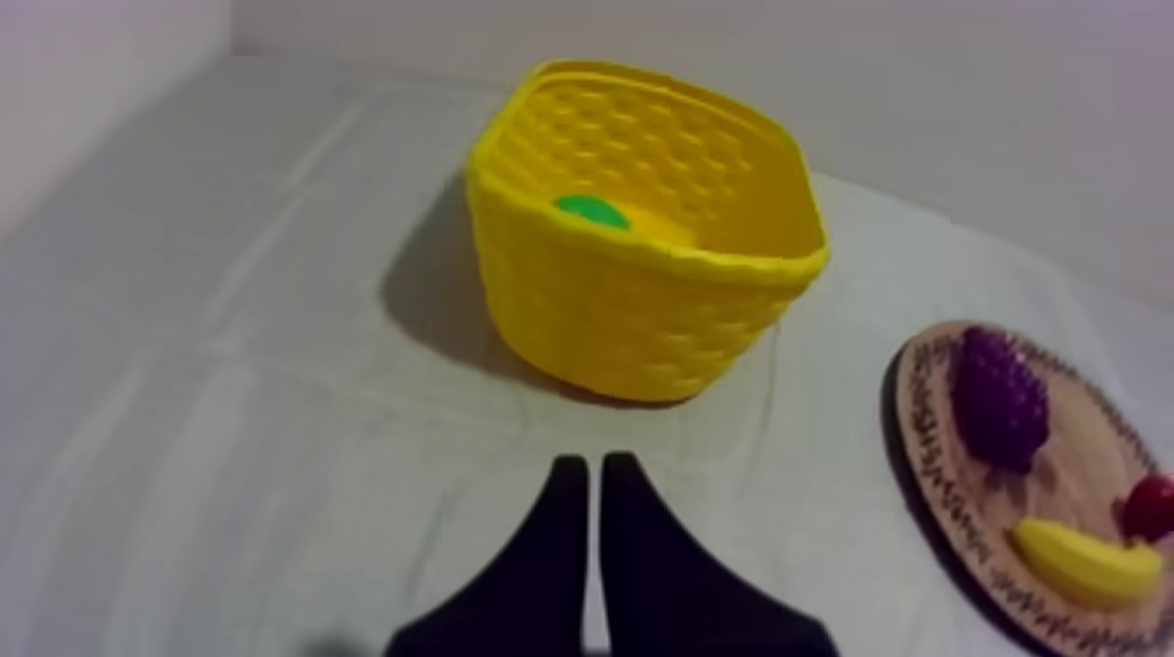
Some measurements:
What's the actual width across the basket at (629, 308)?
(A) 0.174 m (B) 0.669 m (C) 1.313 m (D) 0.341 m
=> A
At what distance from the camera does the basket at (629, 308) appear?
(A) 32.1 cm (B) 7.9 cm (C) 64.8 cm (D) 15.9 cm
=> A
